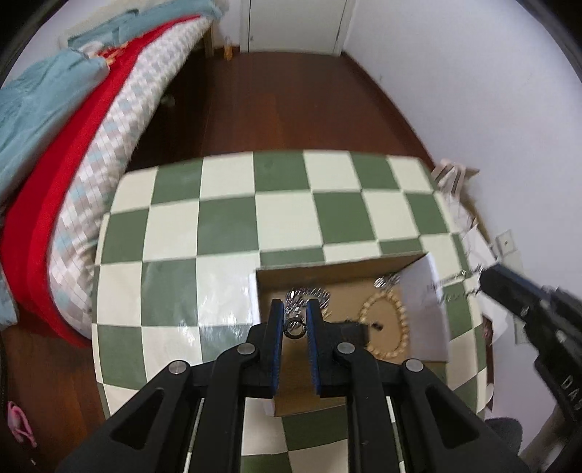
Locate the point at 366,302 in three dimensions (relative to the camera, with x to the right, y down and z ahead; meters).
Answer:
(0.085, 0.064, 0.243)

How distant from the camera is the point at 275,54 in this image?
140.2 centimetres

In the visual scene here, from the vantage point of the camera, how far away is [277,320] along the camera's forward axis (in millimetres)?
98

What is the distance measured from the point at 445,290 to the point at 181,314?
0.349 metres

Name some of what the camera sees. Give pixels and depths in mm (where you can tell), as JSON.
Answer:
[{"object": "chain", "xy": [464, 274]}, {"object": "green-and-white checkered table", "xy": [226, 233], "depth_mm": 261}, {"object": "open cardboard box", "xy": [424, 313], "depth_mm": 206}, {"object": "wooden bead bracelet", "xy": [397, 328]}, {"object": "small dark ring", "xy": [295, 328]}]

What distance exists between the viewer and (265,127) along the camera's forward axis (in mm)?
964

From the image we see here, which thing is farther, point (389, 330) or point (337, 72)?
point (337, 72)

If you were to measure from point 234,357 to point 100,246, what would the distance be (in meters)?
0.299

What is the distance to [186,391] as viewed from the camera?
0.056 metres

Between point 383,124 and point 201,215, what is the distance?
127.6cm

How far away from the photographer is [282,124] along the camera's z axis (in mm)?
984

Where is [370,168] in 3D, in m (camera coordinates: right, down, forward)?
(0.125, -0.126, 0.330)

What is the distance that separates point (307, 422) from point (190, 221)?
278 millimetres

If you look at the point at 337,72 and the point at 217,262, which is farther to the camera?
the point at 337,72

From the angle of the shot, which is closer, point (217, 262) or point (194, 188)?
point (217, 262)

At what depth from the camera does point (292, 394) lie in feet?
0.628

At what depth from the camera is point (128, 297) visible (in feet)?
0.702

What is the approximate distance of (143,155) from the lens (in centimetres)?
82.5
